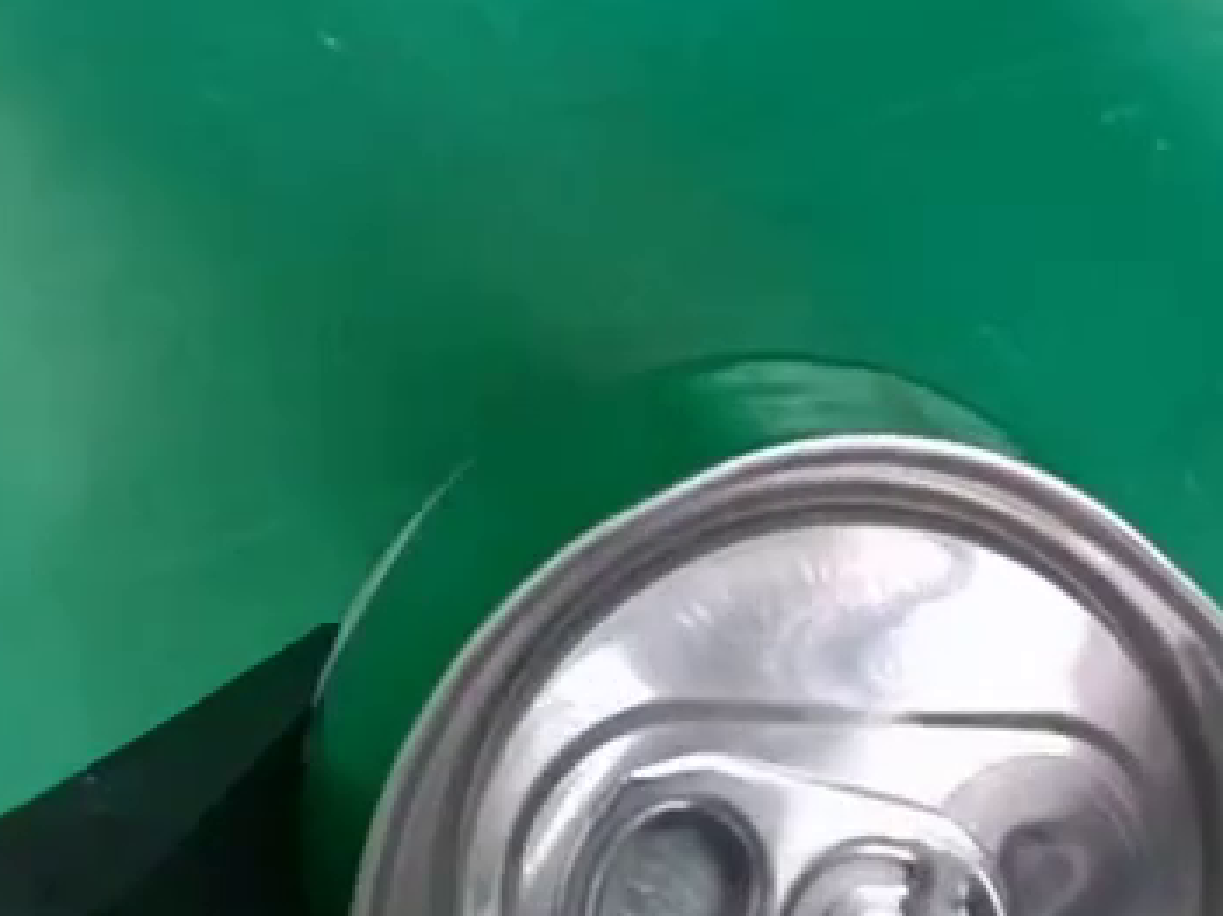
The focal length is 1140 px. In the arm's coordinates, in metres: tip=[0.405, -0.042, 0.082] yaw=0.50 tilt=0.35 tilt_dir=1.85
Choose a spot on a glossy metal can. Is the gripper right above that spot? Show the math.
Glossy metal can: pixel (820, 781)
Going straight down, the gripper lands at: (746, 680)
Offset right in the picture: about -0.002 m
Offset up in the picture: about 0.002 m
Picture right, in the arm's axes = (cos(yaw), sin(yaw)) = (cos(0.50), sin(0.50)) = (0.878, 0.479)
Picture up, in the arm's axes = (-sin(yaw), cos(yaw)) = (-0.479, 0.878)
Move = offset right * picture right + offset up * picture up = -0.002 * (0.878, 0.479) + 0.002 * (-0.479, 0.878) = (-0.003, 0.001) m
Goal = tip + move = (0.405, -0.042) + (-0.003, 0.001) = (0.402, -0.041) m
Distance to move = sqrt((-0.003)^2 + 0.001^2) = 0.003 m
Lined up (within 0.02 m)? 0.003 < 0.02, so yes
